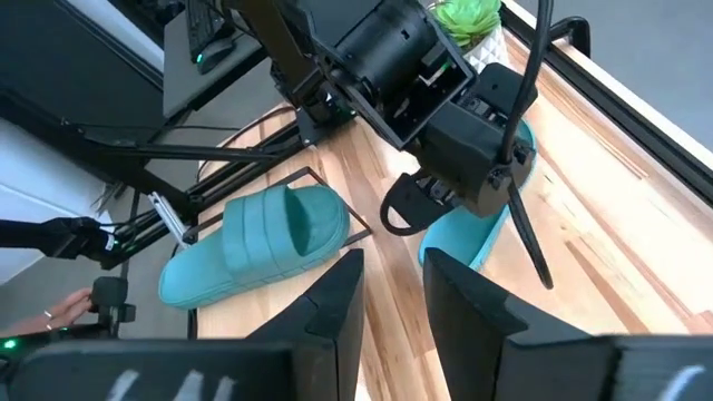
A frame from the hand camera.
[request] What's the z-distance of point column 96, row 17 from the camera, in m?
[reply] 2.80 metres.
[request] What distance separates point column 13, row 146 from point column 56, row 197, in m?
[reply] 0.45 metres.
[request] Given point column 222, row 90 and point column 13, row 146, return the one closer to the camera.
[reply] Point column 222, row 90.
